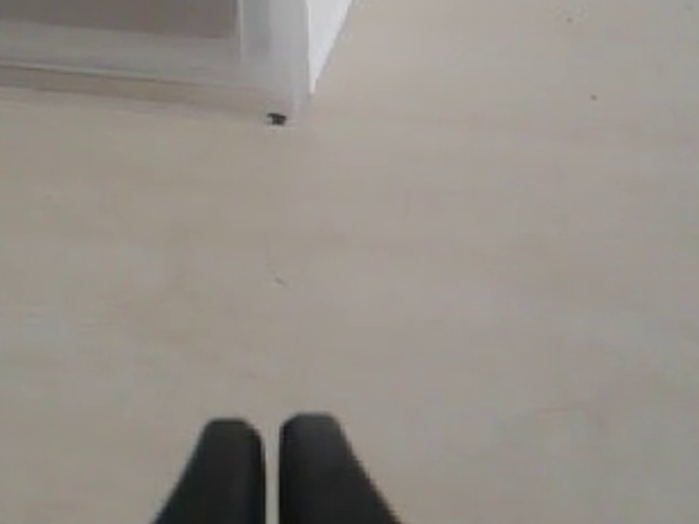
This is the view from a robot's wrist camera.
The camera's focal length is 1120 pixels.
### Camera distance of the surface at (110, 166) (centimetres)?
45.0

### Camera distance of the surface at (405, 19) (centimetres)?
53.8

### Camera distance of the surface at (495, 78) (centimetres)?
49.4

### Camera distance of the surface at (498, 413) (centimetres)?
34.7

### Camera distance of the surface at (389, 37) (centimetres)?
52.5

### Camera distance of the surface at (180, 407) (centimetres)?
35.2

